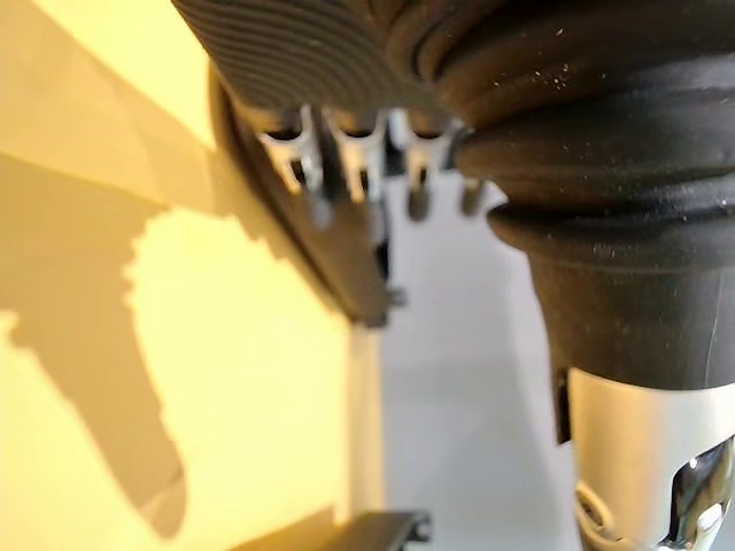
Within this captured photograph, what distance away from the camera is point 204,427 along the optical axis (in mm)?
124

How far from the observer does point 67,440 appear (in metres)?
0.081

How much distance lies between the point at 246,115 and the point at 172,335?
0.074m

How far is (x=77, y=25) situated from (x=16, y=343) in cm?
8.7

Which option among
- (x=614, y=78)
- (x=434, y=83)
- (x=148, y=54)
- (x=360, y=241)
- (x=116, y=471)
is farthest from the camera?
(x=360, y=241)

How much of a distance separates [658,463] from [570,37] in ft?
0.215

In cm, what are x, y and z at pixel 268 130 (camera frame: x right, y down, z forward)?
(-3.4, -4.8, 10.7)

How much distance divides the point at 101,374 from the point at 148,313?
0.022 metres

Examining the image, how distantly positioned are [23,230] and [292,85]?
7.0 cm

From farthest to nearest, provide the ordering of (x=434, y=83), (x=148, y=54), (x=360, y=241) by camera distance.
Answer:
1. (x=360, y=241)
2. (x=148, y=54)
3. (x=434, y=83)

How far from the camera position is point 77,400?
0.085 m

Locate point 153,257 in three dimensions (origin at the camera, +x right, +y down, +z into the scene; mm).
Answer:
(-72, -9, 111)

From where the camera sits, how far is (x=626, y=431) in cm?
5.7

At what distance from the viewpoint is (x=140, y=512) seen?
96 mm

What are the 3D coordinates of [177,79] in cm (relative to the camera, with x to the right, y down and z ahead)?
(-7.5, -7.7, 13.0)

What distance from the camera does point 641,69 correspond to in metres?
0.045

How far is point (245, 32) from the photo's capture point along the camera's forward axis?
73 millimetres

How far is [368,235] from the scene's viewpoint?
179 mm

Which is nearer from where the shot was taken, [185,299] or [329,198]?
[185,299]

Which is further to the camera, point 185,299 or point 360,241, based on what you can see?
point 360,241

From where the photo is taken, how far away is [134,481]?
0.096 meters

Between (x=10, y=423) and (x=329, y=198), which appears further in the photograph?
(x=329, y=198)
